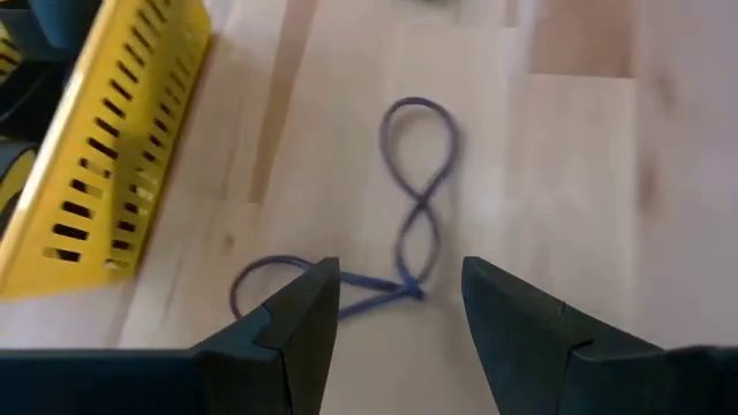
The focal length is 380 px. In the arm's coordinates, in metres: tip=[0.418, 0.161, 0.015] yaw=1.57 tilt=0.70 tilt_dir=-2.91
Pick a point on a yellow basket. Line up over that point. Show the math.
Yellow basket: at (81, 223)
Going straight down, the gripper lands at: (413, 285)
Error right in the image: about -0.100 m
Error up in the image: about 0.017 m
Image right, in the arm's axes = (cos(yaw), sin(yaw)) = (cos(1.57), sin(1.57)) = (0.001, 1.000)
Image up, in the arm's axes = (-sin(yaw), cos(yaw)) = (-1.000, 0.001)
Move = error right * image right + error up * image up = -0.100 * (0.001, 1.000) + 0.017 * (-1.000, 0.001) = (-0.017, -0.100) m
Goal = tip + move = (0.418, 0.161) + (-0.017, -0.100) = (0.401, 0.061) m
Distance to move = sqrt((-0.017)^2 + (-0.100)^2) = 0.101 m
Already lined up (within 0.02 m)? 0.101 >= 0.02, so no
